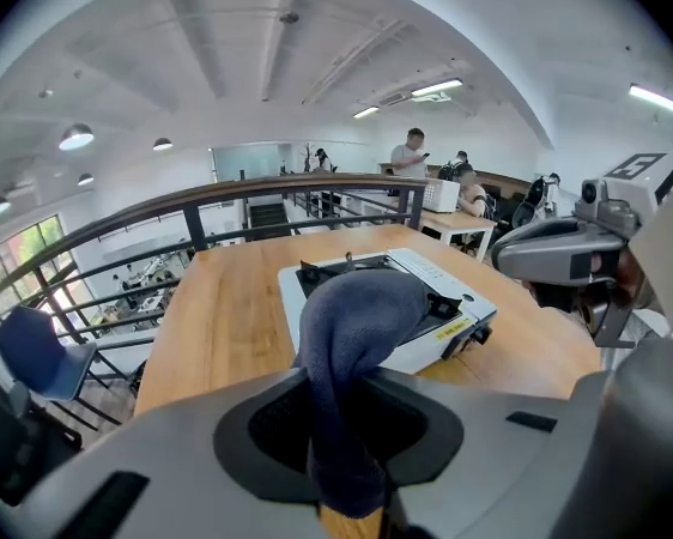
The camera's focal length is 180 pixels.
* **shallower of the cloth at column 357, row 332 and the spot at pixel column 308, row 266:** the cloth at column 357, row 332
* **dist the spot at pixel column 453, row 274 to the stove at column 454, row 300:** 0.328 m
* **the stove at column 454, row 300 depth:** 0.244 m
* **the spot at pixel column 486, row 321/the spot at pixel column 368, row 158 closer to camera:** the spot at pixel column 486, row 321
